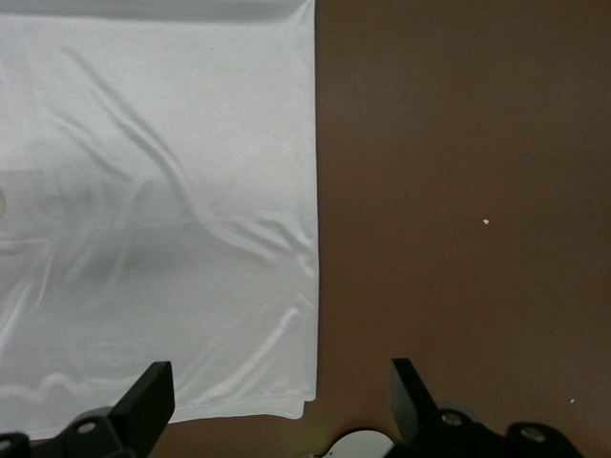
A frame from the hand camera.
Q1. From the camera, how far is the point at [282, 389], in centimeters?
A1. Maybe 67.8 centimeters.

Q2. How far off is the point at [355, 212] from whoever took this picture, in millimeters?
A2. Close to 613 millimeters.

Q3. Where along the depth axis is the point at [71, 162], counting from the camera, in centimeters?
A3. Roughly 53.5 centimeters from the viewpoint.

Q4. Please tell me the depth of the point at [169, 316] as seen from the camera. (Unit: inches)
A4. Roughly 24.2 inches from the viewpoint.

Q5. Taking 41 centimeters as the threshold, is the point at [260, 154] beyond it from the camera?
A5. Yes.

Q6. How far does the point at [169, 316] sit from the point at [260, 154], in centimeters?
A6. Just about 30.9 centimeters.

